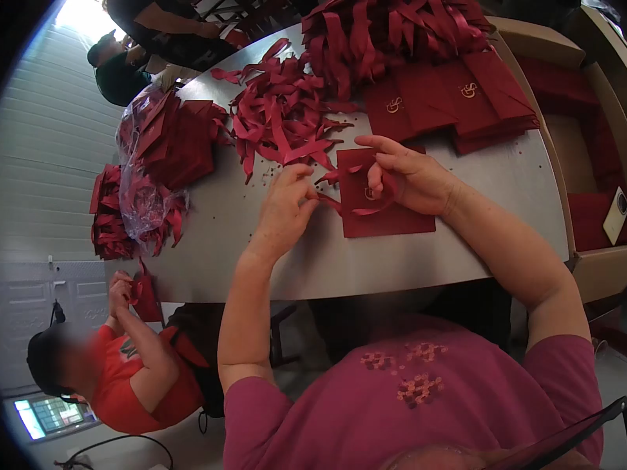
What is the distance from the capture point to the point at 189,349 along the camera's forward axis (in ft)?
2.038

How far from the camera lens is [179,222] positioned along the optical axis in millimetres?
511

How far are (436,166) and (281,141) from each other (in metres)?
0.274

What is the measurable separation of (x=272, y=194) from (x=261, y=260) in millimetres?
91

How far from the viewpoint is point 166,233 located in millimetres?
541

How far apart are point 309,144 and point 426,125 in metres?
0.201

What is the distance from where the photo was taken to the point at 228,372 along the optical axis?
0.325 meters

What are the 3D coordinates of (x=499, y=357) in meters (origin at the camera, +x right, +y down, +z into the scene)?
(0.217, 0.144, 0.194)

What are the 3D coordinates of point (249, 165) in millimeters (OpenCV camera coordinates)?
(-131, -140, 462)

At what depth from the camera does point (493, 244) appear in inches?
9.76

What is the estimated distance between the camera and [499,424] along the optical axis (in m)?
0.112

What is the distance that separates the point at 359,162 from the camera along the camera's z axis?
13.59 inches

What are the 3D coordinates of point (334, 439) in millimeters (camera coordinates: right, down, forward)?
(15, 202, 175)

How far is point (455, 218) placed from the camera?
285 mm

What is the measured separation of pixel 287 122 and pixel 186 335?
2.326 ft

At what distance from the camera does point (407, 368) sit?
0.840ft

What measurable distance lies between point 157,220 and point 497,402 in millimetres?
662
